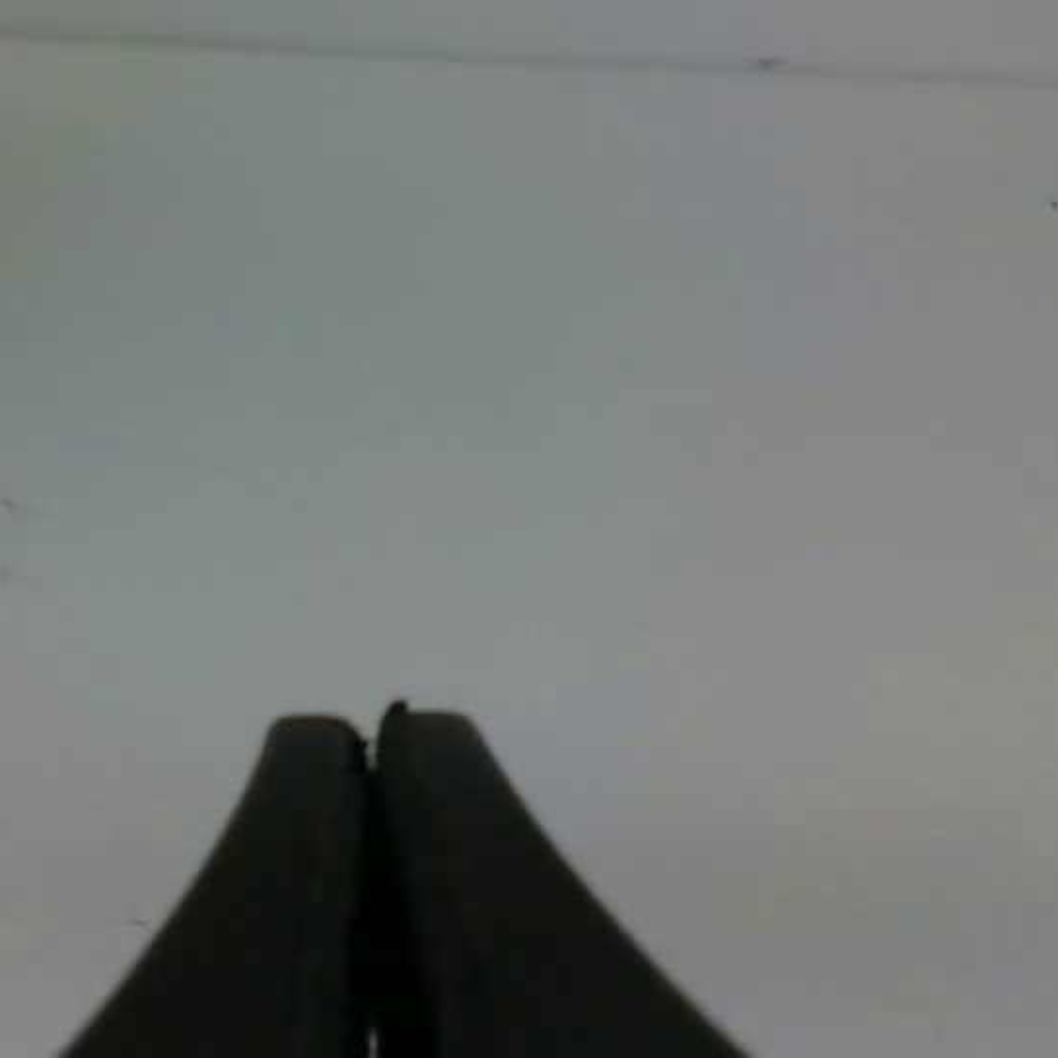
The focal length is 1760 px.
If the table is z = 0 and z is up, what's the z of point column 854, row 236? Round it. About 0 cm.
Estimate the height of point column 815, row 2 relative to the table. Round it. About 2 cm.
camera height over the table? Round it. About 24 cm.
